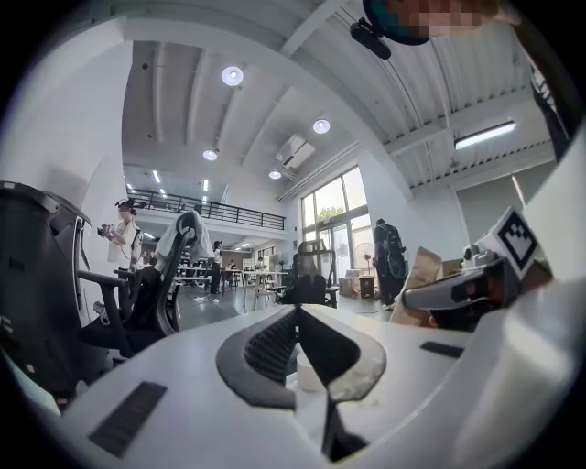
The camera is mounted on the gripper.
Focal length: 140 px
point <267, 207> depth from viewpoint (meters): 6.59
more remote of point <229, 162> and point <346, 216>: point <229, 162>
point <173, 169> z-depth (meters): 4.38
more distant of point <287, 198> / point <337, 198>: point <287, 198>
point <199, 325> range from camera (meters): 1.45
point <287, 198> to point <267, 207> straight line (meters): 1.04
